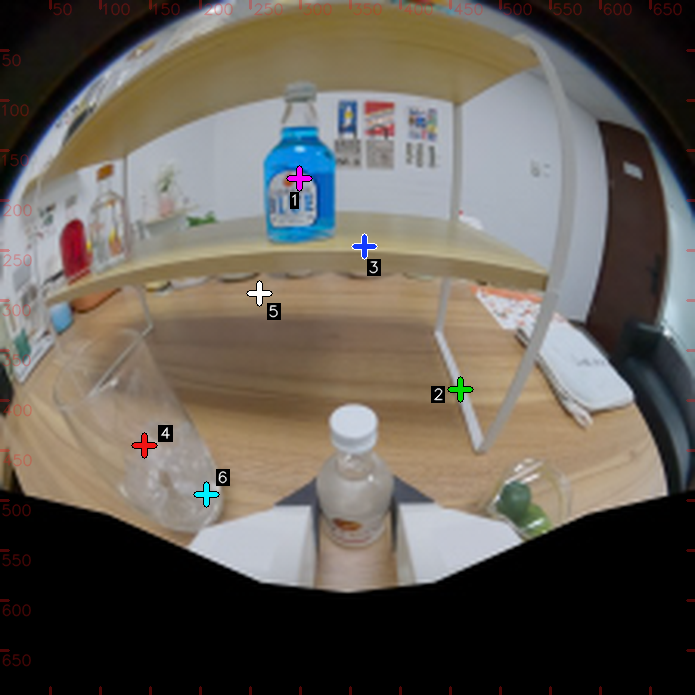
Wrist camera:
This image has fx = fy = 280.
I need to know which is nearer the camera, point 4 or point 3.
point 4
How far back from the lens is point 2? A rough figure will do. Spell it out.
twenty-seven centimetres
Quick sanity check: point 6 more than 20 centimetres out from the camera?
no
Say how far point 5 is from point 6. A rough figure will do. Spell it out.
forty-two centimetres
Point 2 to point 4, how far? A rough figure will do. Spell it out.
twenty-seven centimetres
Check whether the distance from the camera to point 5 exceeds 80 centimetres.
no
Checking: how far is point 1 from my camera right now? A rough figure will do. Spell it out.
eleven centimetres
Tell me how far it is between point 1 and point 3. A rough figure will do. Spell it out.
five centimetres
